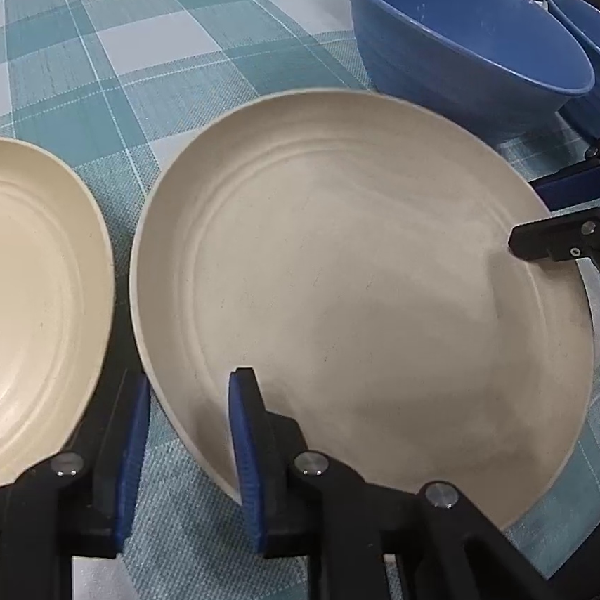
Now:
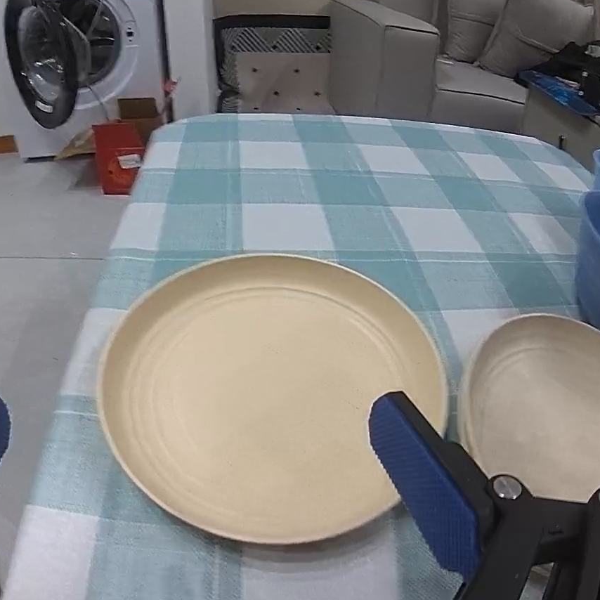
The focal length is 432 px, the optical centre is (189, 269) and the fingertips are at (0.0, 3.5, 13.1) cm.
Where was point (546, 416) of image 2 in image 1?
[321, 239]
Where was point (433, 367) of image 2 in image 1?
[93, 220]
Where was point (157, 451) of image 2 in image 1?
out of view
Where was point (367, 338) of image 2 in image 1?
[28, 212]
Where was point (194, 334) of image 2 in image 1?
out of view
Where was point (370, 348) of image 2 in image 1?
[34, 222]
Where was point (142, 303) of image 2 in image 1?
out of view
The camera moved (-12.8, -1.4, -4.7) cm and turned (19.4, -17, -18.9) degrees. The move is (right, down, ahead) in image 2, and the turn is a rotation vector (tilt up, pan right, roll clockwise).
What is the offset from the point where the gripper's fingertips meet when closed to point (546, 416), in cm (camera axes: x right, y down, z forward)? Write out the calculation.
Match in image 1: (321, 239)
Lens distortion: too large to triangulate
Estimated depth ≈ 18.8 cm
Right of the camera ≈ 22.2 cm
Down from the camera ≈ 9.2 cm
From the fingertips = (right, down, depth) - fingertips = (22.2, 9.2, 18.8) - (0.0, 3.5, 13.1) = (22.2, 5.7, 5.7) cm
If I closed now, would that point be between the fingertips? no
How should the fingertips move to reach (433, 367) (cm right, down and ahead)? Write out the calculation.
Match in image 1: (93, 220)
Lens distortion: too large to triangulate
Estimated depth ≈ 21.3 cm
Right of the camera ≈ 13.9 cm
Down from the camera ≈ 5.5 cm
From the fingertips = (right, down, depth) - fingertips = (13.9, 5.5, 21.3) - (0.0, 3.5, 13.1) = (13.9, 2.0, 8.2) cm
If I closed now, would that point be between the fingertips? no
